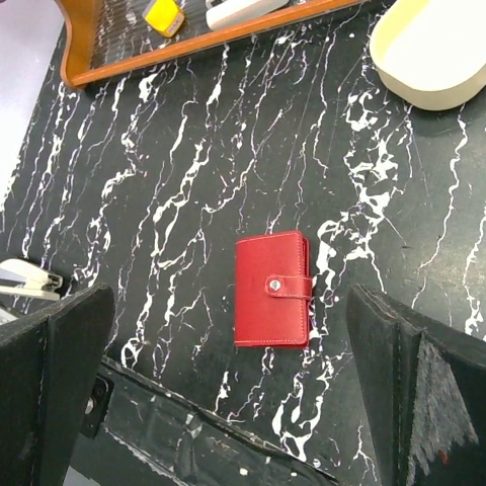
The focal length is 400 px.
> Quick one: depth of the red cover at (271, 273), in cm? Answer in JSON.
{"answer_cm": 37.6}
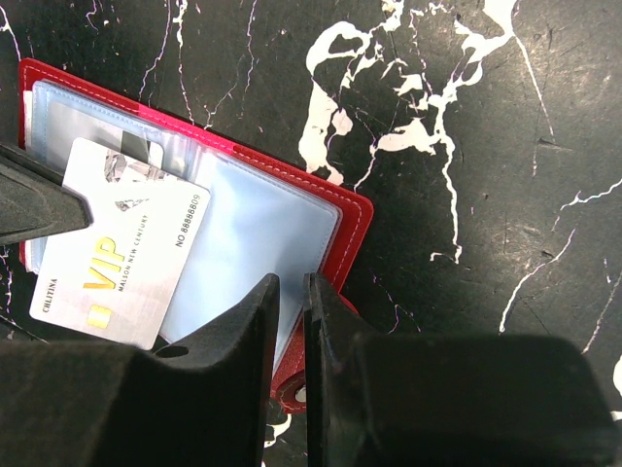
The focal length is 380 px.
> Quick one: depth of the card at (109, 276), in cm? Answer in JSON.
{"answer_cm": 16.4}
